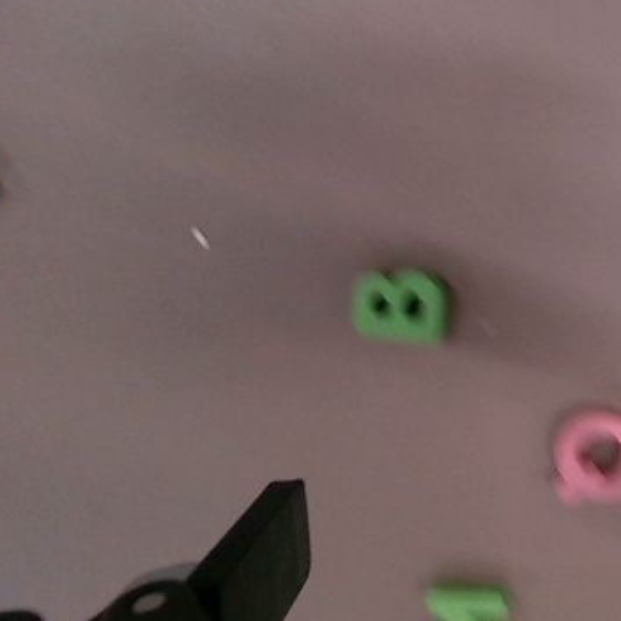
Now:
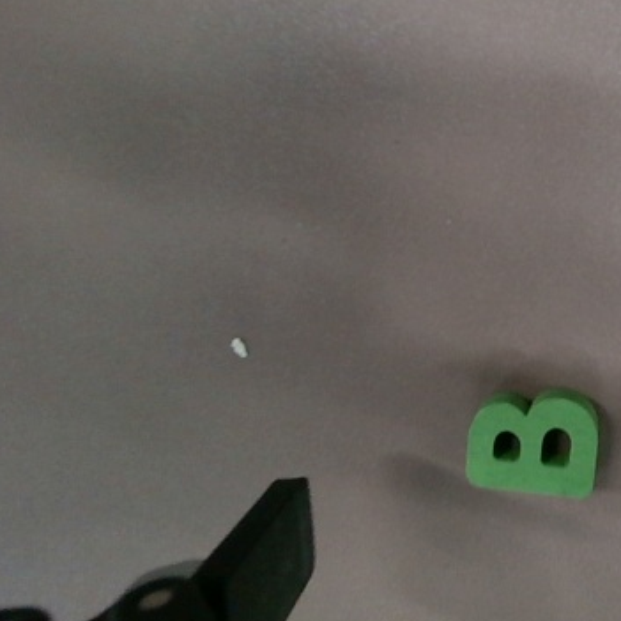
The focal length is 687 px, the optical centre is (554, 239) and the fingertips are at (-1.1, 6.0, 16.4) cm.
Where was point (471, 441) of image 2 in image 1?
[353, 299]
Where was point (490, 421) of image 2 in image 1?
[367, 287]
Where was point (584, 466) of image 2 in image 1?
[436, 324]
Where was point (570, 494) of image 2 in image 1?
[424, 341]
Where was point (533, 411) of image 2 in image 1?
[399, 283]
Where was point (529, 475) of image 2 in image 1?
[395, 326]
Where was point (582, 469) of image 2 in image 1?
[435, 327]
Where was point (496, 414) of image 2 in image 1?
[372, 282]
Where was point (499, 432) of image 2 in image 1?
[374, 295]
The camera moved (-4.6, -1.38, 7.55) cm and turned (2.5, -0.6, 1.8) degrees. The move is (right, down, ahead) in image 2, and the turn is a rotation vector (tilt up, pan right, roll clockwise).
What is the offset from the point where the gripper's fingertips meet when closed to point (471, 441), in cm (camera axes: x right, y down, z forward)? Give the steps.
Same point in image 1: (353, 299)
Lens distortion: small
Without the rotation = (353, 299) rotated by (-2.5, 0.6, -1.8) degrees = (362, 335)
Disparity in x = 362 − 471 = -109 px
Pixels from centre = 362 − 554 = -192 px
Depth = (focal length × move right − pixels from centre × move ahead) ÷ disparity = (687 × (-4.6) − (-192) × 7.55) ÷ (-109) = (-3160.2 − (-1449.6)) ÷ (-109) = -1710.6 ÷ (-109) = 15.7 cm
Right of the camera = (x − centre x) × depth ÷ focal length = (471 − 554) × 15.7 ÷ 687 = -1.9 cm
Down from the camera = (y − centre y) × depth ÷ focal length = (441 − 239) × 15.7 ÷ 687 = 4.6 cm
Offset = (right, down, depth) − fingertips = (-1.9, 4.6, 15.7) − (-1.1, 6.0, 16.4) = (-0.8, -1.4, -0.7) cm
Would closing now pinch that exact spot? maybe
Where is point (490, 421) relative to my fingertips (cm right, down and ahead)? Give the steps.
Same point in image 1: (367, 287)
Lens distortion: small
Without the rotation = (367, 287) rotated by (-2.5, 0.6, -1.8) degrees = (376, 323)
Disparity in x = 376 − 490 = -114 px
Pixels from centre = 376 − 554 = -178 px
Depth = (focal length × move right − pixels from centre × move ahead) ÷ disparity = (687 × (-4.6) − (-178) × 7.55) ÷ (-114) = (-3160.2 − (-1343.9)) ÷ (-114) = -1816.3 ÷ (-114) = 15.9 cm
Right of the camera = (x − centre x) × depth ÷ focal length = (490 − 554) × 15.9 ÷ 687 = -1.5 cm
Down from the camera = (y − centre y) × depth ÷ focal length = (421 − 239) × 15.9 ÷ 687 = 4.2 cm
Offset = (right, down, depth) − fingertips = (-1.5, 4.2, 15.9) − (-1.1, 6.0, 16.4) = (-0.4, -1.8, -0.5) cm
Would closing now pinch that exact spot? maybe
